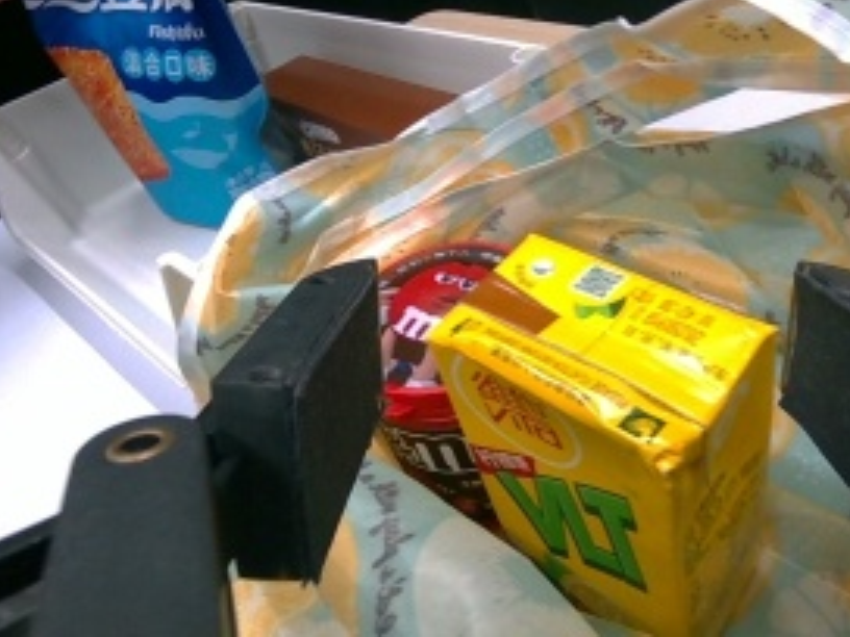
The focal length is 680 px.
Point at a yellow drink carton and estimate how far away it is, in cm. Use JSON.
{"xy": [614, 435], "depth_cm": 12.0}
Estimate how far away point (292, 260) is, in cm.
23.3
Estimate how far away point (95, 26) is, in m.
0.336
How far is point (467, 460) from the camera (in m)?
0.194
